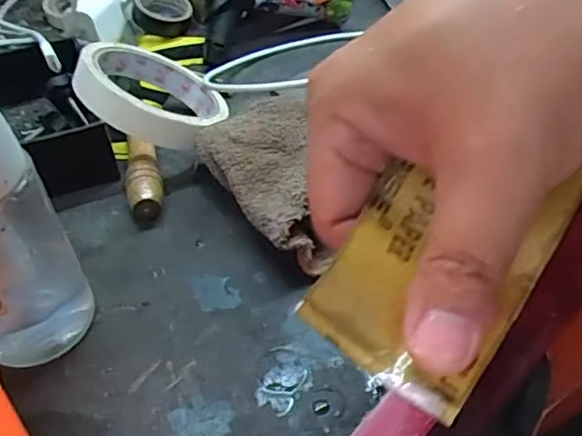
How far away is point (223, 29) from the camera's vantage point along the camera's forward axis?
44.7 centimetres

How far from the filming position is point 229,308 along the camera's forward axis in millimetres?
289

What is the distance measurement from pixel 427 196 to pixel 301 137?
0.460 ft

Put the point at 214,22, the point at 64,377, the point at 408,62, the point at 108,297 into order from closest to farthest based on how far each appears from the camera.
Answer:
the point at 408,62, the point at 64,377, the point at 108,297, the point at 214,22

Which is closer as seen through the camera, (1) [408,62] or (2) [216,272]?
(1) [408,62]

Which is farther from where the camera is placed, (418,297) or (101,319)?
(101,319)

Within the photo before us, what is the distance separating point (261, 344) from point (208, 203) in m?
0.105

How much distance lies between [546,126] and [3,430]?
21.2 cm

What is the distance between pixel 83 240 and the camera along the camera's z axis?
0.329m

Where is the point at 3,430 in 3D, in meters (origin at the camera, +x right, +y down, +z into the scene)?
(-0.107, 0.079, 0.221)

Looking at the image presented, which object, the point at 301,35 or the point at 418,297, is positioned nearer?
the point at 418,297

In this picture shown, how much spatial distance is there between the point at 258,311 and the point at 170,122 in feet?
0.411

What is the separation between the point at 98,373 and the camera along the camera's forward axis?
0.265 m

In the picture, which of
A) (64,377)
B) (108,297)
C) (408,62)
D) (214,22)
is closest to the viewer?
(408,62)

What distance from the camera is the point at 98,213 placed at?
34.5 centimetres

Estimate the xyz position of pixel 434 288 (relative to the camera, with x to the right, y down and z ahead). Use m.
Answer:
(0.038, 0.018, 0.154)

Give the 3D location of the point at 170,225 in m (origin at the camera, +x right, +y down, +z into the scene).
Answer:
(-0.068, 0.004, 0.333)

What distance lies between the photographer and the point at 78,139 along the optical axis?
1.106 ft

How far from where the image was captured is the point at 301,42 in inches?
18.87

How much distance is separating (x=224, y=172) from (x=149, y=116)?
2.33 inches

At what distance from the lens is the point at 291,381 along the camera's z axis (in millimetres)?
256

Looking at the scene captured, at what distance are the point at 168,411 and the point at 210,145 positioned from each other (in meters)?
0.143

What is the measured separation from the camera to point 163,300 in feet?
0.962
